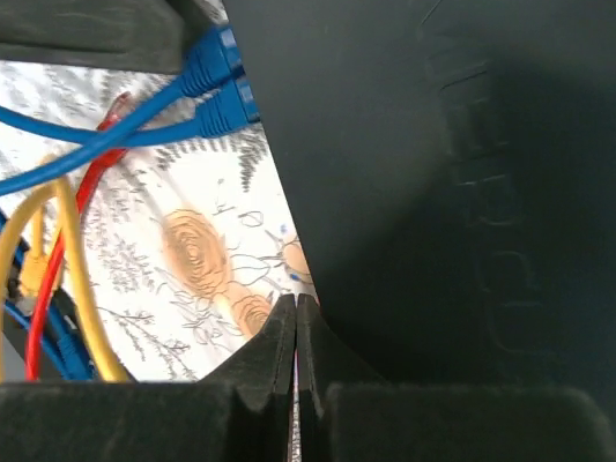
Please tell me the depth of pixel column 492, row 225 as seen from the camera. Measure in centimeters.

Approximately 11.0 cm.

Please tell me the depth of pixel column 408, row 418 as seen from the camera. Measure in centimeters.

Approximately 3.2 cm.

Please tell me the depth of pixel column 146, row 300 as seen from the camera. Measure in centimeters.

Approximately 22.2 cm.

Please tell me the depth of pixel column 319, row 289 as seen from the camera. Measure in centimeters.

Approximately 14.3 cm.

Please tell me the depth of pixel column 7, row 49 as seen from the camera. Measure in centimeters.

Approximately 10.4 cm.

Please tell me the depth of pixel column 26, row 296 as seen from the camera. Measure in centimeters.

Approximately 29.2 cm.

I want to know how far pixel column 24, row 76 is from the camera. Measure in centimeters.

Approximately 22.1 cm.

